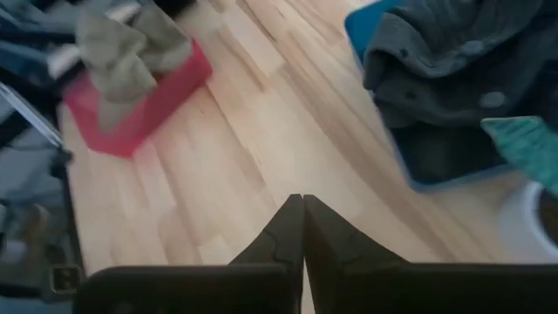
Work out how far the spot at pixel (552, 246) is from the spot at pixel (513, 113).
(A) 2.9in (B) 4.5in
B
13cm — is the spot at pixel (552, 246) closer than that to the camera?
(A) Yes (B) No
B
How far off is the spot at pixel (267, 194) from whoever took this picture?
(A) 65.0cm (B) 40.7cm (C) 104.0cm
B
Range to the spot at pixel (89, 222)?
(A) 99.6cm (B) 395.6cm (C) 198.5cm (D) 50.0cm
D
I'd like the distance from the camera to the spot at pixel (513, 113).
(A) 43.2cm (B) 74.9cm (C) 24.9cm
C
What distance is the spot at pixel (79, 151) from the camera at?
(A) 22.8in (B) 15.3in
A
